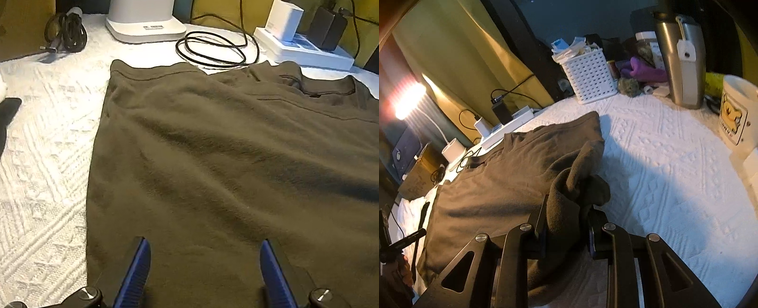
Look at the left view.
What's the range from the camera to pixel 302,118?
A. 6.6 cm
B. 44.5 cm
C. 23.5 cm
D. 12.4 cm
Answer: C. 23.5 cm
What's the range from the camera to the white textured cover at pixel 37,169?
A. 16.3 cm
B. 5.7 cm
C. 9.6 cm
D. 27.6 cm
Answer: A. 16.3 cm
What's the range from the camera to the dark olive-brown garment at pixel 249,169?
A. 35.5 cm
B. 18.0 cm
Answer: B. 18.0 cm
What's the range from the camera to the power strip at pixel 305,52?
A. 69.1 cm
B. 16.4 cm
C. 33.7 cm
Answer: C. 33.7 cm
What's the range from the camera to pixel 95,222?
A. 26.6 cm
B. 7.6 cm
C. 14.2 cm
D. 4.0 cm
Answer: C. 14.2 cm
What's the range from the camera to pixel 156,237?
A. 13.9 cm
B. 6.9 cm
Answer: A. 13.9 cm
